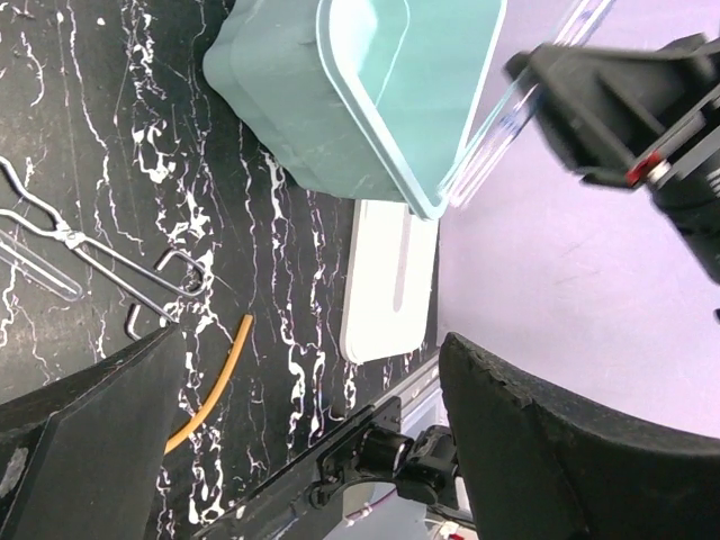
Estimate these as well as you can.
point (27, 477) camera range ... 2.5 inches
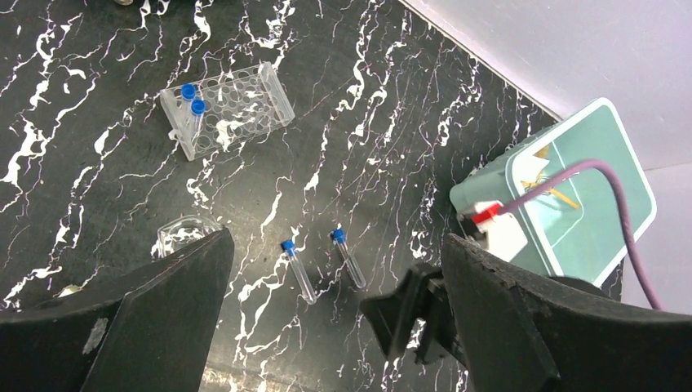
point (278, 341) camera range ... 16.6 inches
